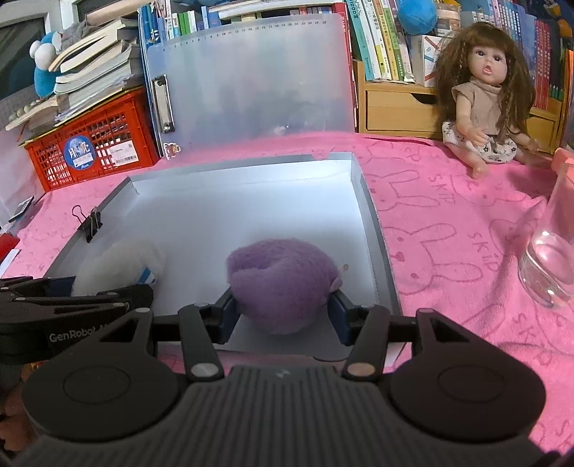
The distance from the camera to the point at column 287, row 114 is 40.6 centimeters.
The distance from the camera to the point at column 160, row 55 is 33.7 centimeters.
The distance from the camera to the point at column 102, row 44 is 29.0 centimeters.
